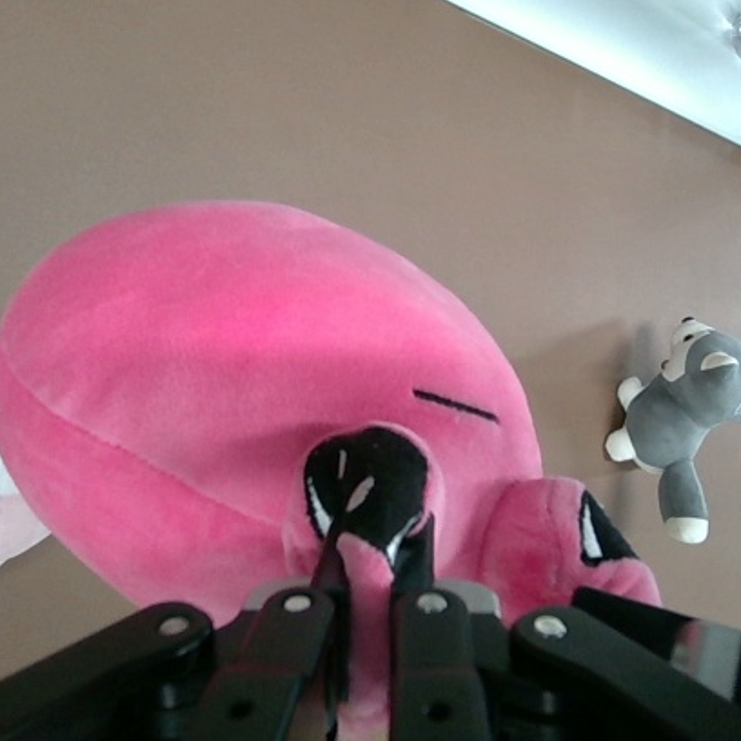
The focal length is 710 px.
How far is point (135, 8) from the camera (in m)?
0.53
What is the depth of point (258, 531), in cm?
15.9
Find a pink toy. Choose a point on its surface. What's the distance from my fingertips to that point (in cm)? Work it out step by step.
Where the fingertips would meet: at (381, 579), depth ≈ 16.4 cm
Pink toy: at (227, 378), depth ≈ 17.1 cm
Ahead = object depth - fingertip depth = 17.1 - 16.4 = 0.7 cm
Right of the fingertips ≈ -3.8 cm
Down from the fingertips ≈ -4.6 cm
Straight-line distance = sqrt(ahead^2 + right^2 + down^2) = sqrt(0.7^2 + (-3.8)^2 + (-4.6)^2) = 6.0 cm
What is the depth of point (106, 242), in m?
0.19
